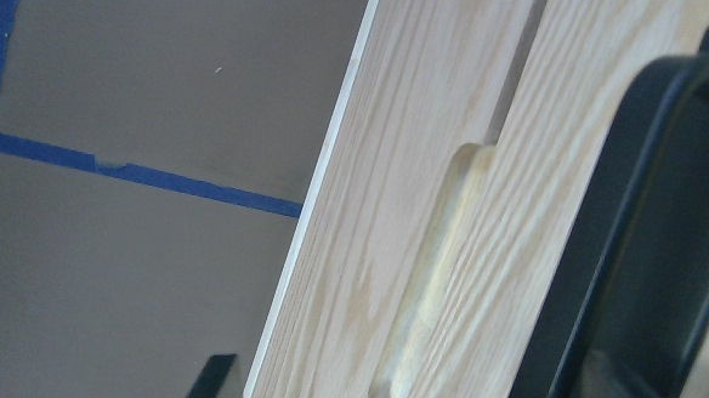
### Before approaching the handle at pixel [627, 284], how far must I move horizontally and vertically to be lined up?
4.9 centimeters right, 3.1 centimeters up

